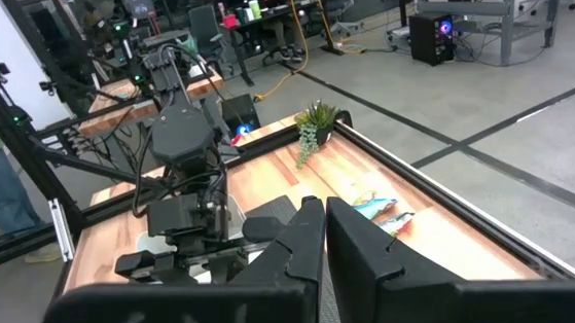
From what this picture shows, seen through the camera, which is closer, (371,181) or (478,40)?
(371,181)

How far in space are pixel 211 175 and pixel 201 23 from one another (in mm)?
4092

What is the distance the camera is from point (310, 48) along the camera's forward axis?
16.925ft

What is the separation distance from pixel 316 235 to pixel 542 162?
229.5 centimetres

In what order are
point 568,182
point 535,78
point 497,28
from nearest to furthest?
point 568,182 → point 535,78 → point 497,28

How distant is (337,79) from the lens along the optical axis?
385.0 cm

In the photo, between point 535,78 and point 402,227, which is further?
point 535,78

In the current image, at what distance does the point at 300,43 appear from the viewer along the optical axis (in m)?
4.86

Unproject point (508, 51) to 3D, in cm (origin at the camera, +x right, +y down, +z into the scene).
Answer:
(198.9, -98.5, 291.7)

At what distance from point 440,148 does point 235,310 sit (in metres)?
2.41

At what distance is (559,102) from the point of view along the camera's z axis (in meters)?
2.30

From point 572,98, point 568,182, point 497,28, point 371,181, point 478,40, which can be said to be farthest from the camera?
point 478,40

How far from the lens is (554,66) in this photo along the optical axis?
9.063 feet

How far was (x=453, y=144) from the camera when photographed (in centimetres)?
221.9

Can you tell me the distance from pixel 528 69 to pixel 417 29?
113.6cm

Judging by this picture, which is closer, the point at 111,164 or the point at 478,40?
the point at 111,164

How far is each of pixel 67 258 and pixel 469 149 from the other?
2.17 m

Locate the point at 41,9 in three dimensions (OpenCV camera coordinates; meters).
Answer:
(-2.625, -1.622, 3.623)

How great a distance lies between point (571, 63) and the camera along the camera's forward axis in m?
2.72

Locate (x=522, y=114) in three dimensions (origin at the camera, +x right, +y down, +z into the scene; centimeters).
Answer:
(166.0, -33.1, 229.9)

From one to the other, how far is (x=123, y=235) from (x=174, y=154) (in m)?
0.56

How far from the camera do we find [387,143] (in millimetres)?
2436

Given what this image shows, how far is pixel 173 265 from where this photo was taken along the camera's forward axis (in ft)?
1.17
